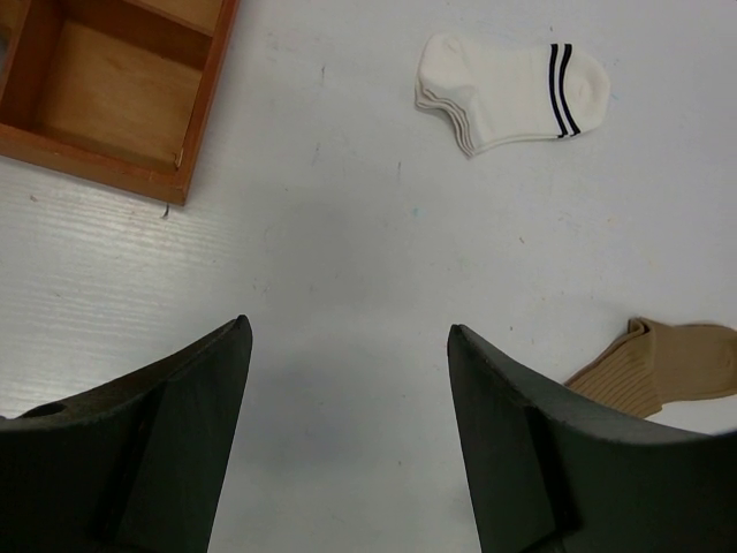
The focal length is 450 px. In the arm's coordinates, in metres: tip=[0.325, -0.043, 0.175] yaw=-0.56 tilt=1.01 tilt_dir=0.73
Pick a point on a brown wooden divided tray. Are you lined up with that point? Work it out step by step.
Brown wooden divided tray: pixel (108, 81)
Where the gripper would land if it went straight down: (261, 319)
Error right in the picture ≈ -0.095 m
Error up in the picture ≈ 0.141 m
Picture right, in the arm's axes = (cos(yaw), sin(yaw)) = (cos(-0.56), sin(-0.56)) = (0.847, -0.531)
Picture up, in the arm's axes = (-sin(yaw), cos(yaw)) = (0.531, 0.847)
Move = error right · picture right + error up · picture up = -0.095 · (0.847, -0.531) + 0.141 · (0.531, 0.847) = (-0.006, 0.170) m
Goal = tip + move = (0.325, -0.043) + (-0.006, 0.170) = (0.319, 0.127) m
Length of the move = √((-0.006)² + 0.170²) = 0.170 m
Lined up (within 0.02 m)? 0.170 ≥ 0.02, so no
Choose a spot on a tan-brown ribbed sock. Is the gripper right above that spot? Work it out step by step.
Tan-brown ribbed sock: pixel (659, 363)
Where the gripper would land if it went straight down: (261, 319)
Error right in the picture ≈ 0.388 m
Error up in the picture ≈ -0.042 m
Picture right, in the arm's axes = (cos(yaw), sin(yaw)) = (cos(-0.56), sin(-0.56)) = (0.847, -0.531)
Picture up, in the arm's axes = (-sin(yaw), cos(yaw)) = (0.531, 0.847)
Move = error right · picture right + error up · picture up = 0.388 · (0.847, -0.531) + (-0.042) · (0.531, 0.847) = (0.306, -0.242) m
Goal = tip + move = (0.325, -0.043) + (0.306, -0.242) = (0.631, -0.285) m
Length of the move = √(0.306² + (-0.242)²) = 0.390 m
Lined up (within 0.02 m)? 0.390 ≥ 0.02, so no
